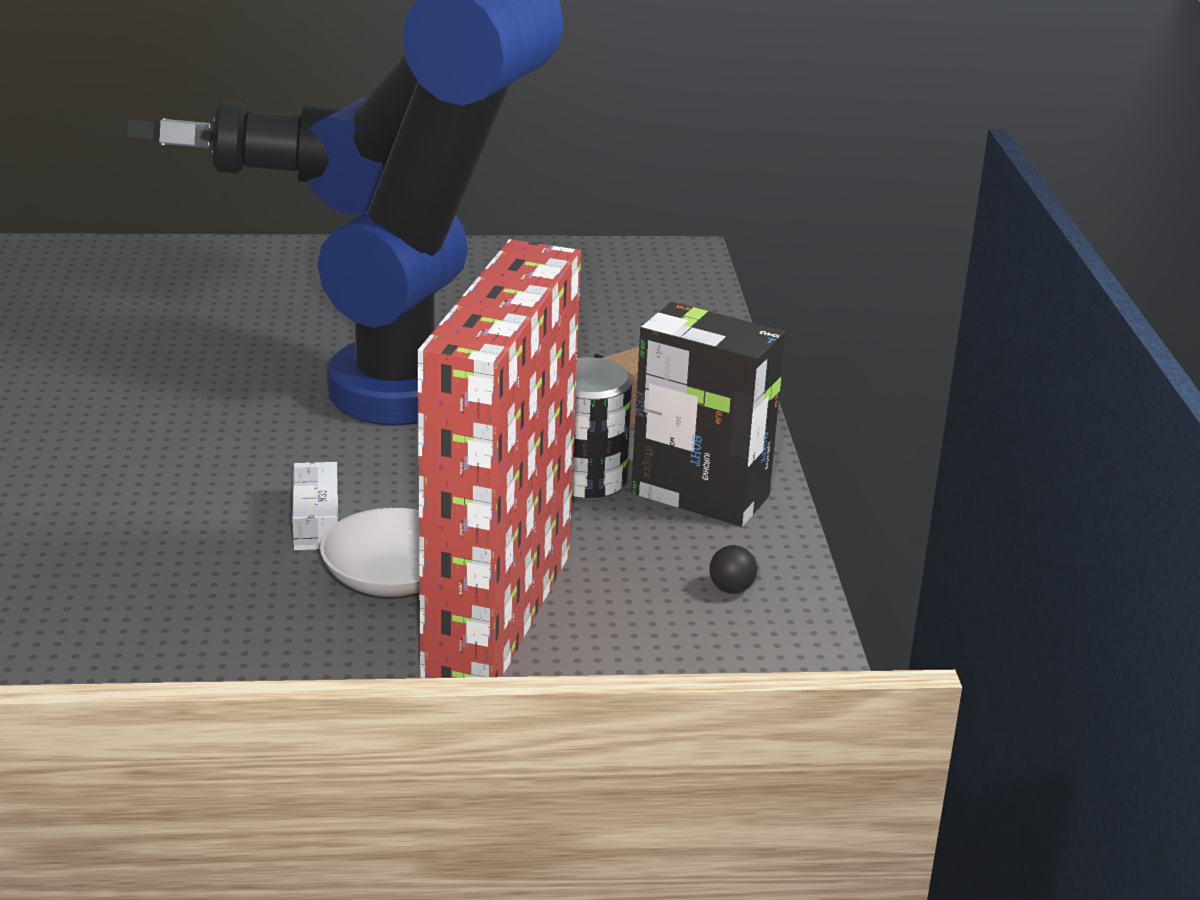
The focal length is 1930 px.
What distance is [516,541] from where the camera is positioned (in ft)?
4.796

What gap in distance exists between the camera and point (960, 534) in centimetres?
234.7

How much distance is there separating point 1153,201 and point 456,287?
312.0 centimetres

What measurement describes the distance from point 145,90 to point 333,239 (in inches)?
143.39

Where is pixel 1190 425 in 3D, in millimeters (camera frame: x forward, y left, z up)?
(1641, -501, 21)

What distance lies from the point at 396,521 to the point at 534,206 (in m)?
3.027

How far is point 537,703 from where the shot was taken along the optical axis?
1276 mm

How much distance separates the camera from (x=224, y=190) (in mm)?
4607

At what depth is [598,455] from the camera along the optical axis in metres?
1.696

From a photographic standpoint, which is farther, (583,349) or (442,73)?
(583,349)

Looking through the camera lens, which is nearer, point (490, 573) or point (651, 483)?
point (490, 573)

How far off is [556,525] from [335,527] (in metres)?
0.188

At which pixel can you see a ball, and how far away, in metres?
(733, 569), 1.580 metres

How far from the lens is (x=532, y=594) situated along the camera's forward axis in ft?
5.050

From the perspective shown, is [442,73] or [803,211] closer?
[442,73]

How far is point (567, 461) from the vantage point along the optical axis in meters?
1.578

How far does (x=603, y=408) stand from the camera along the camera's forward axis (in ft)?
5.491

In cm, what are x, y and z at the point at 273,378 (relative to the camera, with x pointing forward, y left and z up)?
(190.0, 32.1, 7.0)
